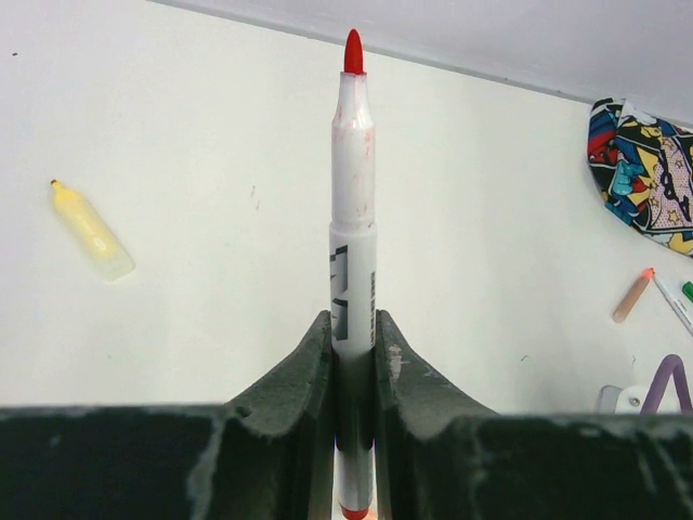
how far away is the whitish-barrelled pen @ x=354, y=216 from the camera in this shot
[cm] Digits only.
8.9
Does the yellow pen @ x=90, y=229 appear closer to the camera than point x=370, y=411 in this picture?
No
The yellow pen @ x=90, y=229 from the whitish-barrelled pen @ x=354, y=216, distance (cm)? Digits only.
36.2
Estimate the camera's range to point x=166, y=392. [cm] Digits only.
35.2
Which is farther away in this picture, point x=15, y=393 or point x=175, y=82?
point x=175, y=82
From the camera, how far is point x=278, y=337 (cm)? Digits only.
39.4
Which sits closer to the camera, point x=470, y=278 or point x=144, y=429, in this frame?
point x=144, y=429
